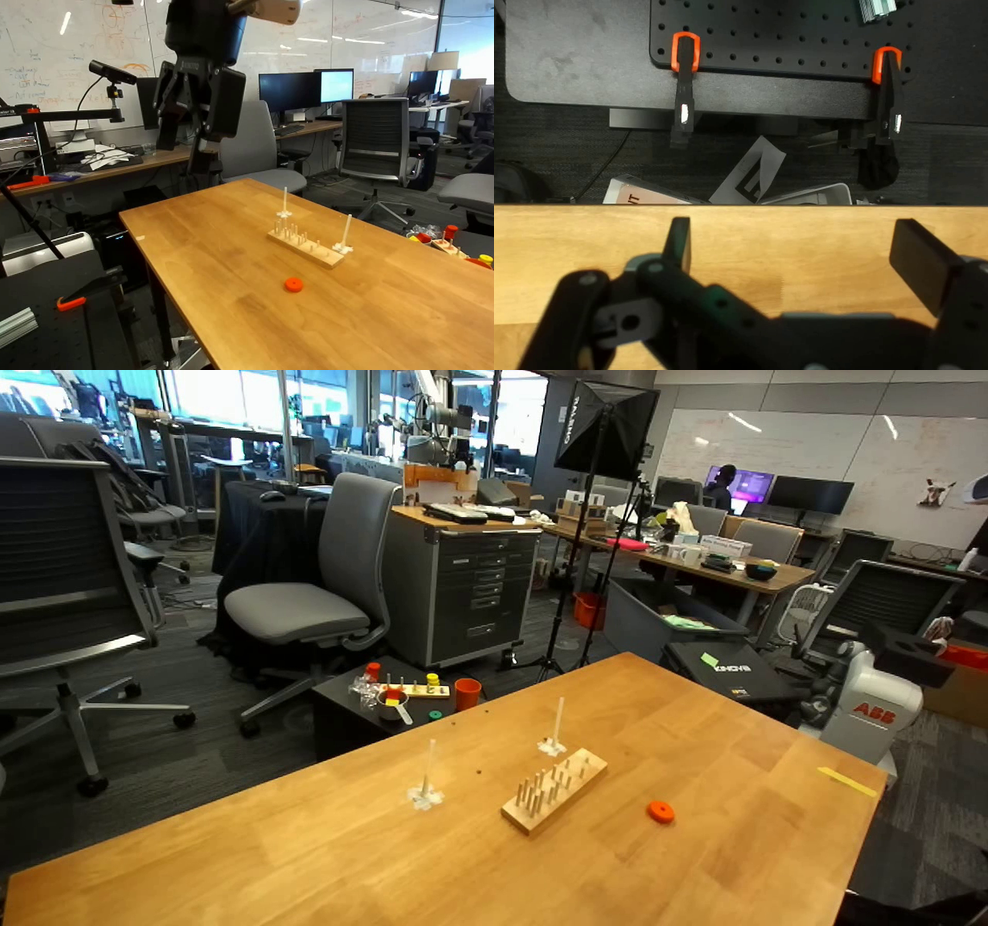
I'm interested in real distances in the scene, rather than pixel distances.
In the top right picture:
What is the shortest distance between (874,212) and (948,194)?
1.128 metres

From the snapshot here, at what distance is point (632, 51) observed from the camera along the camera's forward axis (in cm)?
46.8

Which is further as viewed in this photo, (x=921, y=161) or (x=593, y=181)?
(x=921, y=161)

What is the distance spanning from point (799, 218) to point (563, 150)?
94.1 centimetres

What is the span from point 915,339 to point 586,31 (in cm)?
49.2

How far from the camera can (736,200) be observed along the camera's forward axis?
1349 mm

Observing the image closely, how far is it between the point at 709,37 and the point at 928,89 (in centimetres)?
31.5

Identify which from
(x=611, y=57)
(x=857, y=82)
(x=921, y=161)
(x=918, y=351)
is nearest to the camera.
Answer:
(x=918, y=351)

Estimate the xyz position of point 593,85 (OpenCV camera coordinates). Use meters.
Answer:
(-0.184, -0.123, 0.461)

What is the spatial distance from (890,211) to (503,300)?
1.719 feet

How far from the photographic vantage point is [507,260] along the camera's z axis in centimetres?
45.1

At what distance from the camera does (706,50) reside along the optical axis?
18.84 inches

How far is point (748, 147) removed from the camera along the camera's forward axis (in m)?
1.299

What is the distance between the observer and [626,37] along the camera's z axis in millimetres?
467

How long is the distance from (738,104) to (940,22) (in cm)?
31.3

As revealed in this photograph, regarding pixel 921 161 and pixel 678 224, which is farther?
pixel 921 161

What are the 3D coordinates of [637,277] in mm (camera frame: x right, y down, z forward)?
(-31, 28, 111)

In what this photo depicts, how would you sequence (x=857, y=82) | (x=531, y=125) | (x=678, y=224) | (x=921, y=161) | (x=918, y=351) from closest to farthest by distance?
(x=918, y=351)
(x=678, y=224)
(x=857, y=82)
(x=531, y=125)
(x=921, y=161)

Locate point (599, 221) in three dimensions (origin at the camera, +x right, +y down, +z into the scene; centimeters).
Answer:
(-17.9, 4.6, 46.7)

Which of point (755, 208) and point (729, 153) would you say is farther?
point (729, 153)

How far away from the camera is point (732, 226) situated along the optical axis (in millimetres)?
502

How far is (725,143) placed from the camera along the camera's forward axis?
1.286 metres

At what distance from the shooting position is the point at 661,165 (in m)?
1.249
